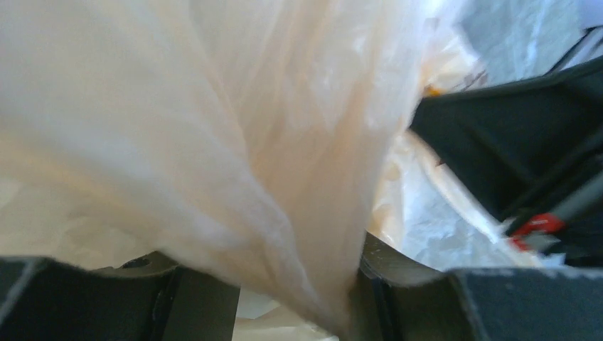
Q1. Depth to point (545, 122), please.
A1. approximately 0.125 metres

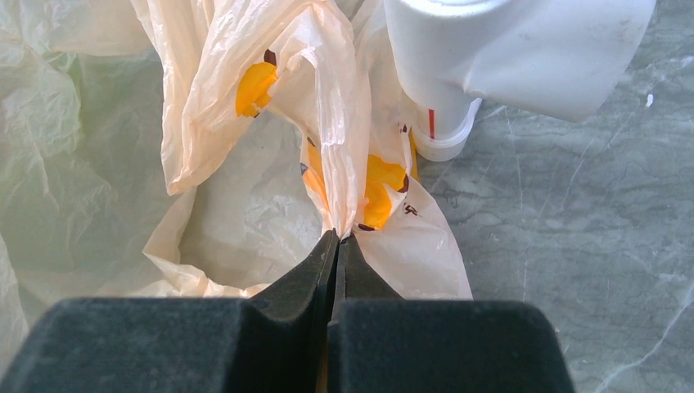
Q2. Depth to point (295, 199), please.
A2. approximately 0.247 metres

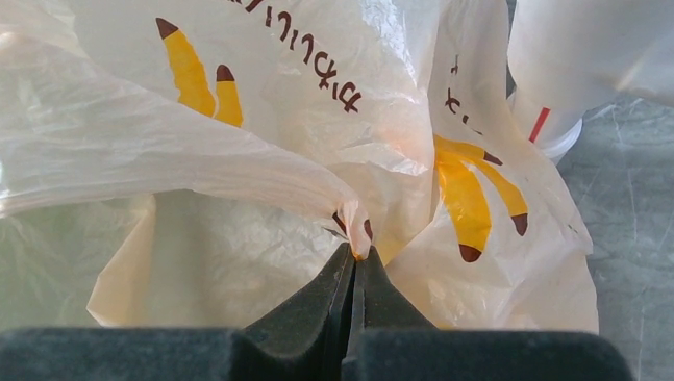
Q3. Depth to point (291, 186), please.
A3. approximately 0.139 metres

